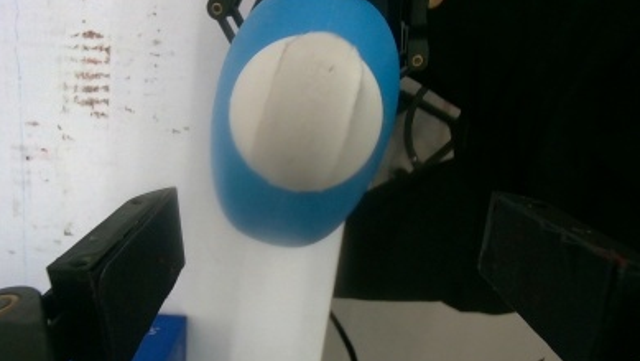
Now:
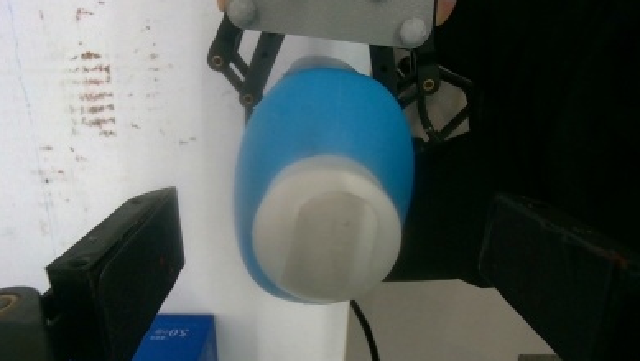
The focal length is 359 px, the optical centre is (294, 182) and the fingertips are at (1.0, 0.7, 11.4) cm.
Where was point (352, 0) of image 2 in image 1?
out of view
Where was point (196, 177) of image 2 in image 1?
[185, 167]
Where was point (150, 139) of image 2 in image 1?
[143, 124]
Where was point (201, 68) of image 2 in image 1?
[203, 59]
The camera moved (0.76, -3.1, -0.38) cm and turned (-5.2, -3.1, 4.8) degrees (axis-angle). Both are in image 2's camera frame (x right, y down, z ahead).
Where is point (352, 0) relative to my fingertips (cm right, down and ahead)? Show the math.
In image 1: out of view, so can't triangulate
Estimated depth ≈ 13.9 cm
Right of the camera = (x - centre x) * depth / focal length = (352 - 294) * 13.9 / 359 = 2.2 cm
Down from the camera = (y - centre y) * depth / focal length = (0 - 182) * 13.9 / 359 = -7.0 cm
Offset = (right, down, depth) - fingertips = (2.2, -7.0, 13.9) - (1.0, 0.7, 11.4) = (1.2, -7.7, 2.5) cm
Between the fingers? no
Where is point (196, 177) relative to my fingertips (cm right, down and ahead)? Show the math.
In image 1: (185, 167)
Lens distortion: small
Without the rotation = (185, 167) rotated by (5.2, 3.1, -4.8) degrees = (203, 143)
Disparity in y = 143 - 177 = -34 px
Pixels from centre = 143 - 182 = -39 px
Depth = (focal length * move down - pixels from centre * move ahead) / disparity = (359 * (-3.1) - (-39) * (-0.38)) / (-34) = (-1112.9 - 14.82) / (-34) = -1127.72 / (-34) = 33.2 cm
Right of the camera = (x - centre x) * depth / focal length = (196 - 294) * 33.2 / 359 = -9.1 cm
Down from the camera = (y - centre y) * depth / focal length = (177 - 182) * 33.2 / 359 = -0.5 cm
Offset = (right, down, depth) - fingertips = (-9.1, -0.5, 33.2) - (1.0, 0.7, 11.4) = (-10.1, -1.2, 21.8) cm
Between the fingers? no
